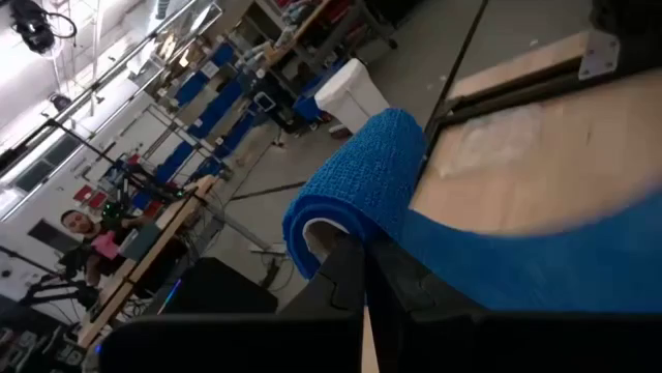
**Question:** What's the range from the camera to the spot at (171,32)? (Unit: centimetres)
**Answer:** 510

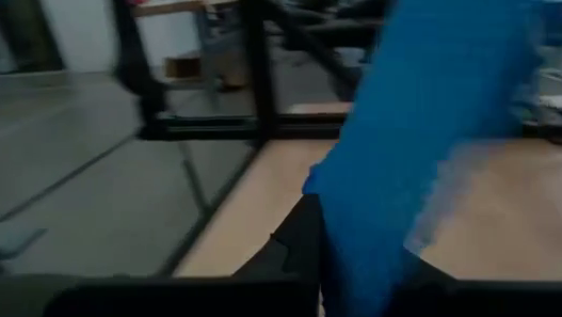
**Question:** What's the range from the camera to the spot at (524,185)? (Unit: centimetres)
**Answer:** 39

